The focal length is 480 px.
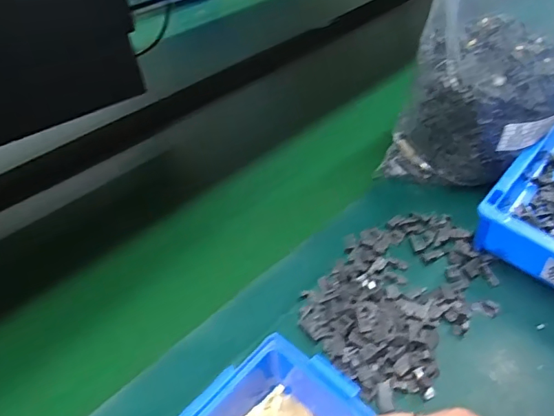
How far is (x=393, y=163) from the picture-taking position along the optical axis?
1.753ft

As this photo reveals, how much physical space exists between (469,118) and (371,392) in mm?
253

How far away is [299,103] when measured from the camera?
80.8 cm

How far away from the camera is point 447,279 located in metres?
0.44

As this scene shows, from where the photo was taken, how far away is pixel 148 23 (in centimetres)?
94.1

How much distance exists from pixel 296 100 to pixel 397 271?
0.43 m

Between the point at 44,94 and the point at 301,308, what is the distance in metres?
0.45

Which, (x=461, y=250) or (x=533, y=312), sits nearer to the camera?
(x=533, y=312)

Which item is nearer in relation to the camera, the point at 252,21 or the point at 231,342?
the point at 231,342

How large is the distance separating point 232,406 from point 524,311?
0.26m

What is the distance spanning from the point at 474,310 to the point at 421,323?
0.05 meters

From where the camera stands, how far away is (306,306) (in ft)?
1.41

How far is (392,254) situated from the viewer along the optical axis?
18.34 inches

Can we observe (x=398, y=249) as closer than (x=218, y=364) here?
No

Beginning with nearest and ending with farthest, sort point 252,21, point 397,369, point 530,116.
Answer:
point 397,369
point 530,116
point 252,21

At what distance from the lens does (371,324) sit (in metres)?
0.41

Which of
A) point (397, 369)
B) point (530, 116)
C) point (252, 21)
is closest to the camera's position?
point (397, 369)

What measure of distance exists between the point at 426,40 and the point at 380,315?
0.28m

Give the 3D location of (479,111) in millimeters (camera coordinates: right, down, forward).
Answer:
(187, -89, 414)

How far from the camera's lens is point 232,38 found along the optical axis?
0.99m

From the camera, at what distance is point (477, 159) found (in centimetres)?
46.5

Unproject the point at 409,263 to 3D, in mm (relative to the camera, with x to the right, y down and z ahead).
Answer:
(131, 53, 462)

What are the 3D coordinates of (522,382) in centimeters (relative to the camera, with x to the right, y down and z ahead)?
(20.2, 14.2, 38.1)
